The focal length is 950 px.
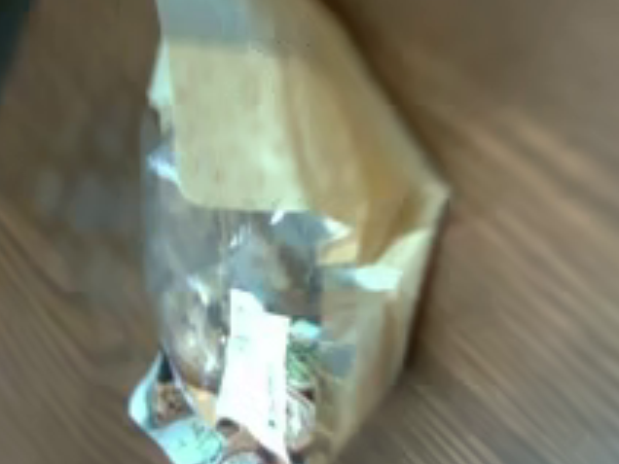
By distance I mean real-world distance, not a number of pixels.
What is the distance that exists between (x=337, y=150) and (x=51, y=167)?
22.0 cm

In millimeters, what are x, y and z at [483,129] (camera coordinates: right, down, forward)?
(49, -28, 260)

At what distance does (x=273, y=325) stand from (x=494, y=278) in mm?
62

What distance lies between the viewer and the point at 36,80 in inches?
16.92

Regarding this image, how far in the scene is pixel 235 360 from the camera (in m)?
0.271

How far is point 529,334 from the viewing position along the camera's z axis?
0.250 m

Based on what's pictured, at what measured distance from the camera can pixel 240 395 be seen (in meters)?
0.269

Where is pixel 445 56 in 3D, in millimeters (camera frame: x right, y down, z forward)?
(40, -50, 270)

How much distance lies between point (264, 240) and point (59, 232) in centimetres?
18.1

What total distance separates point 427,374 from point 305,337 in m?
0.045

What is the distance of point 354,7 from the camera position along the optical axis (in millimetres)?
294

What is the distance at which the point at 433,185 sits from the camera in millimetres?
268

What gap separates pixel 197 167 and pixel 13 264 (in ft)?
0.814

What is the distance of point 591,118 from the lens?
0.777ft

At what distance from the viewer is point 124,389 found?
0.382 meters

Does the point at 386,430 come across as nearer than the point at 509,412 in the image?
No

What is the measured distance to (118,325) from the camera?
385 millimetres

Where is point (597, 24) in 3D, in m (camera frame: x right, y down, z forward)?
(0.074, -0.053, 0.236)

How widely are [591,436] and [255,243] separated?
0.338 ft
